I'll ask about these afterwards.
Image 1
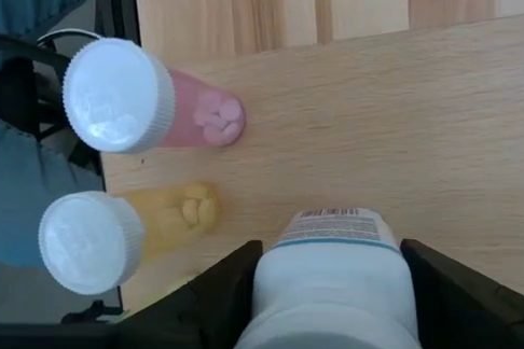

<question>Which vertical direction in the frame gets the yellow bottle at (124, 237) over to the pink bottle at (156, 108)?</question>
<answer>up</answer>
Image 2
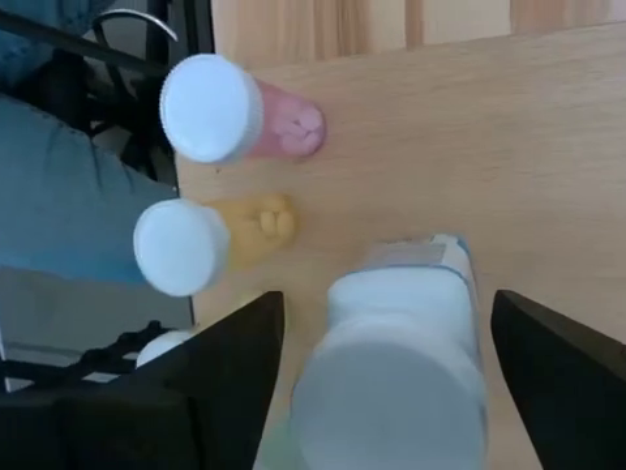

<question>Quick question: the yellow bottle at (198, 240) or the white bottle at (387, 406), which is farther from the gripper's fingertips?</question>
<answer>the yellow bottle</answer>
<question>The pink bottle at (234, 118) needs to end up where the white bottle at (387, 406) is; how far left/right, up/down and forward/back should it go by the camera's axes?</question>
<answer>right 3.5 centimeters, down 6.1 centimeters and back 2.1 centimeters</answer>
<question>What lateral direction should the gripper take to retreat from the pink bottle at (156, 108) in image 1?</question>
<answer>right</answer>
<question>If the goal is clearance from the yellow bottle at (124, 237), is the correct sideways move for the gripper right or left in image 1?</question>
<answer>right</answer>
